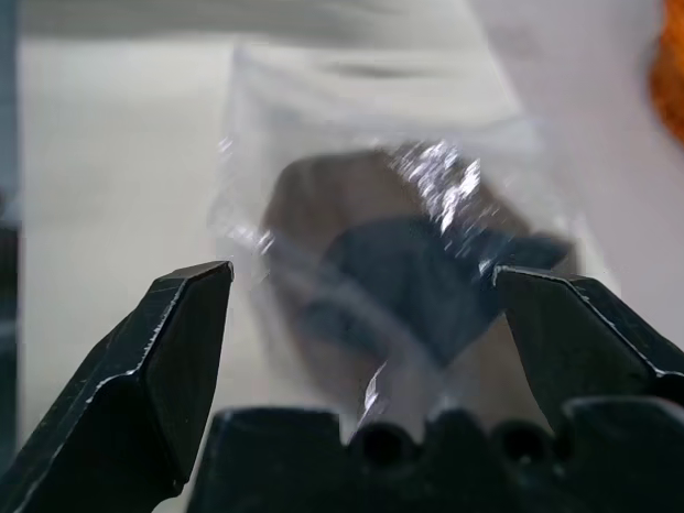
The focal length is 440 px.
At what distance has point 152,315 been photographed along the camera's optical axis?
66 mm

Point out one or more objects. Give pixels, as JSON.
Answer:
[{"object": "glossy bag", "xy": [318, 101]}, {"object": "cap", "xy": [405, 277]}]

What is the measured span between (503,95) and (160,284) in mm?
371

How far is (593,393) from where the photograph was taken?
7.0 centimetres

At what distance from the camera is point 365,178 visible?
30.3cm

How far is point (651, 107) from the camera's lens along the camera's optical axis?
408 mm

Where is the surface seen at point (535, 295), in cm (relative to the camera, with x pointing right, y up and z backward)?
(3.9, -0.8, -8.8)

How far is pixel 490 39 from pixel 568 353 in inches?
15.89

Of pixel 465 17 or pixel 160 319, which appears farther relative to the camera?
pixel 465 17

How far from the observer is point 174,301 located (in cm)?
6.9

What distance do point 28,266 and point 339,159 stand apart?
0.659 ft

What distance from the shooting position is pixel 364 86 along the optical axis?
1.118 ft

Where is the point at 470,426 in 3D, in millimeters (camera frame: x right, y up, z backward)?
(15, -20, -51)

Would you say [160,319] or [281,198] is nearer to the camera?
[160,319]

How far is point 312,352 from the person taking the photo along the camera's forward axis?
0.24 m

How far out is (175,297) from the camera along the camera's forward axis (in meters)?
0.07

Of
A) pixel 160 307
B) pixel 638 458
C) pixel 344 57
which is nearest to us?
pixel 638 458

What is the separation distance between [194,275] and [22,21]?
0.34 metres
